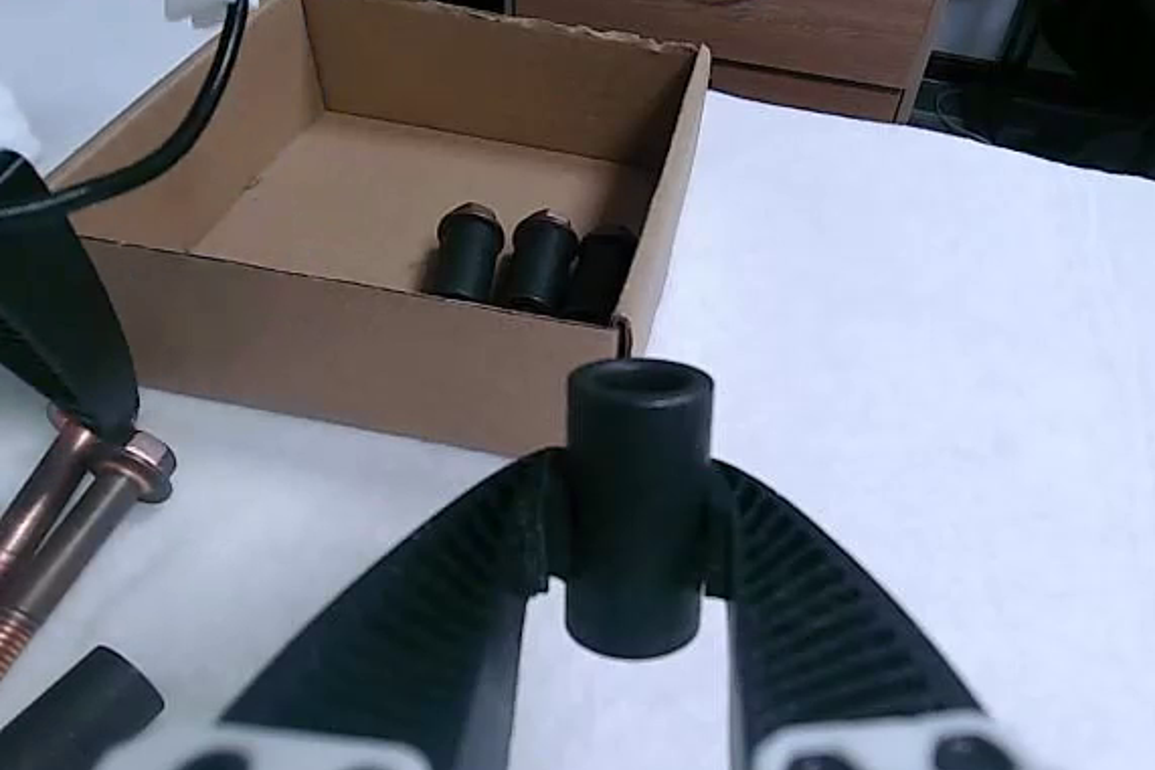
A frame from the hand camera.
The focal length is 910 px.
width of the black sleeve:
2 cm
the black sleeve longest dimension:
4 cm
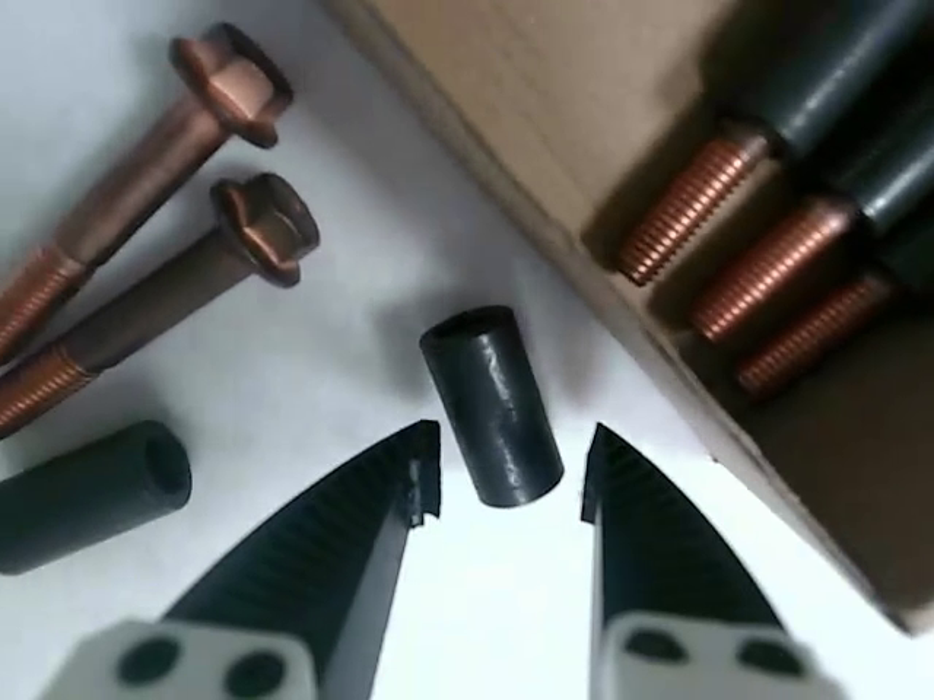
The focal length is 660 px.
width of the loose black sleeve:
2 cm
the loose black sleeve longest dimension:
4 cm
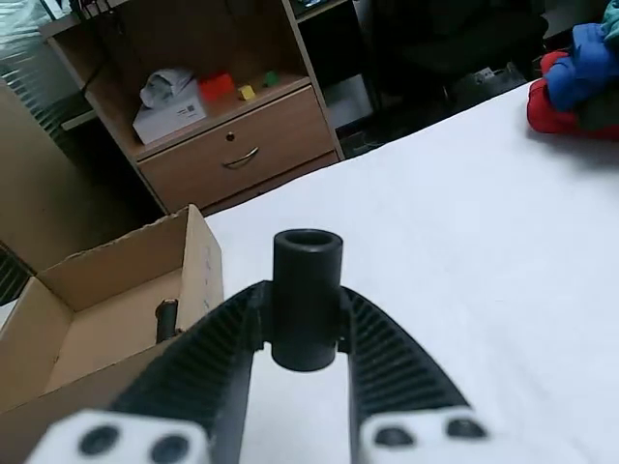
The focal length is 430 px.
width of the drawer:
19 cm
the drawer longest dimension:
50 cm
